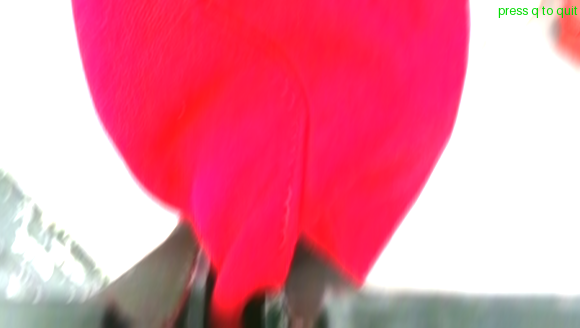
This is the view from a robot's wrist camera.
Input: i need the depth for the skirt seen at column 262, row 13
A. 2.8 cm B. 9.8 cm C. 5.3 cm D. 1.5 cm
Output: B
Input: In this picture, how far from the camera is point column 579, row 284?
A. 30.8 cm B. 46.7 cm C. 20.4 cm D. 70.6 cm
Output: B
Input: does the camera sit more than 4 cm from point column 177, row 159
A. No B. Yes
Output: B
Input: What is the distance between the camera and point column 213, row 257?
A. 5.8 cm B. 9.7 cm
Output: B
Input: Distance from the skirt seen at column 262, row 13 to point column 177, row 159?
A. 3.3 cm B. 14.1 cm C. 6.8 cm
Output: A
